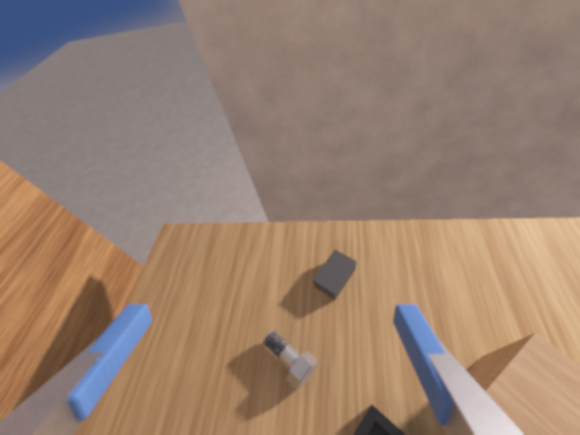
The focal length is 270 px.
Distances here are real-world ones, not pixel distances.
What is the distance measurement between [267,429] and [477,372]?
6.51 inches

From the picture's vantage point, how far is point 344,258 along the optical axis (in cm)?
27.2

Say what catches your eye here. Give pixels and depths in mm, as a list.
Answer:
- block [334,274]: 263 mm
- bolt [291,359]: 225 mm

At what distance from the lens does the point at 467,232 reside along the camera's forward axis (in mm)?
286

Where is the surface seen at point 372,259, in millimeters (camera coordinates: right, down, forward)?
(88, 45, 286)

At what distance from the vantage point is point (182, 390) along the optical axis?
0.243 m

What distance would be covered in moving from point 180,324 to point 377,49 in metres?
0.514

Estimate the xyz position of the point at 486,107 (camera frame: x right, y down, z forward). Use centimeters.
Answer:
(38.4, -21.6, 52.3)

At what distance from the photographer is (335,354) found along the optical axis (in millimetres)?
240

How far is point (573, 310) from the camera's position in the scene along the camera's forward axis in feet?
0.749

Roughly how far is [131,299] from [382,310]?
0.274m

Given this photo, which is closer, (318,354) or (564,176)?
(318,354)

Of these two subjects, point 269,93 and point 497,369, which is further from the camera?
point 269,93

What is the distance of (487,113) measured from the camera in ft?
1.753

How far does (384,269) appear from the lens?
278 millimetres

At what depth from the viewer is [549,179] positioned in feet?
2.140

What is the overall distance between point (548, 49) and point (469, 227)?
39.2cm
